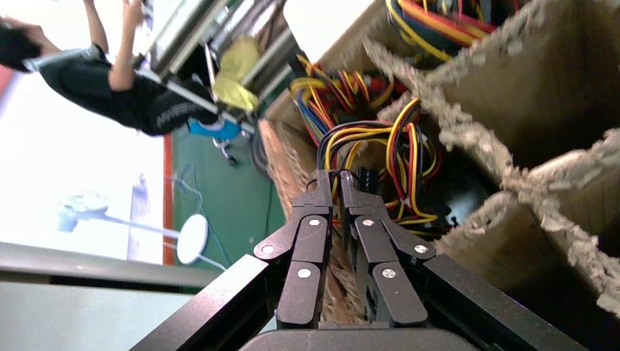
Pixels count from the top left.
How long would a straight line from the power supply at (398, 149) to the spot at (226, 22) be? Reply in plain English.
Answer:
A string stretched from the power supply at (398, 149) to the spot at (226, 22) would measure 2.11 metres.
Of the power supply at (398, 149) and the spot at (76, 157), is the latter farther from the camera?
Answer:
yes
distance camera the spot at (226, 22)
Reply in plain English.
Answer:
The depth of the spot at (226, 22) is 2.00 metres.
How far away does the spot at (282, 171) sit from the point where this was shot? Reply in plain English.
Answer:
In camera coordinates, the spot at (282, 171) has a depth of 0.23 metres.
